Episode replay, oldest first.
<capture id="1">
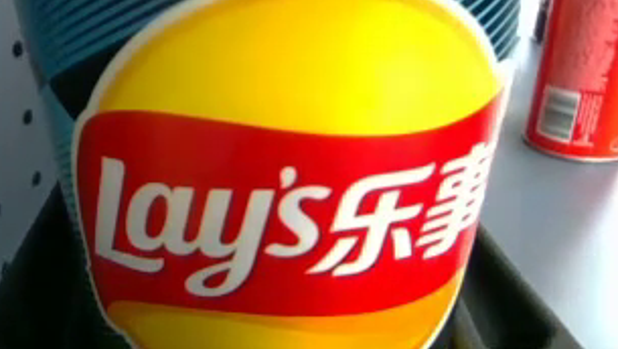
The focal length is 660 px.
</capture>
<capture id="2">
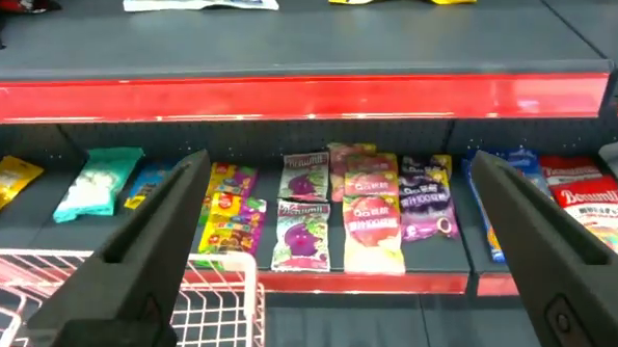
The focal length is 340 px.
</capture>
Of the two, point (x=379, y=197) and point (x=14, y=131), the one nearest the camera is point (x=379, y=197).
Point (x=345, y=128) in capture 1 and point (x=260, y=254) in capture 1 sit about 0.6 inches from each other.
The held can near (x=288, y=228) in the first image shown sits 2.4 inches from the camera.
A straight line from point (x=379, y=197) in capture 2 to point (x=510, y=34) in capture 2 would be 15.9 inches long.
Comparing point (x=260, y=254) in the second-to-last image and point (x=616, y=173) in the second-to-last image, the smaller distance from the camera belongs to point (x=260, y=254) in the second-to-last image.
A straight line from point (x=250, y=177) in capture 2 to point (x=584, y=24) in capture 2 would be 24.5 inches long.
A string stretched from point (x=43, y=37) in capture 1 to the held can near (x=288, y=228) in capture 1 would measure 1.1 inches.
